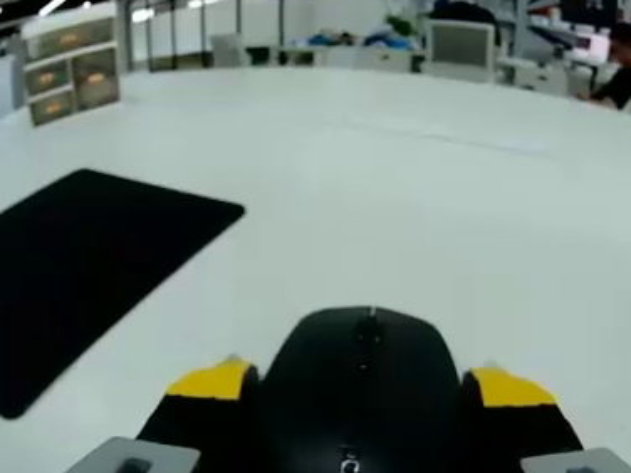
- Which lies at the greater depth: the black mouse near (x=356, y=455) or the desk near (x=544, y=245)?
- the desk
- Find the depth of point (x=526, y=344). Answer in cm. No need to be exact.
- 13 cm
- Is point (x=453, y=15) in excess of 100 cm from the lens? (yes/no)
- yes
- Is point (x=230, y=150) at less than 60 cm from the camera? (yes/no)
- yes
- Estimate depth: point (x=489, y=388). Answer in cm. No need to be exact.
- 9 cm
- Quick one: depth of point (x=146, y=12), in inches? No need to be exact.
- 218 in
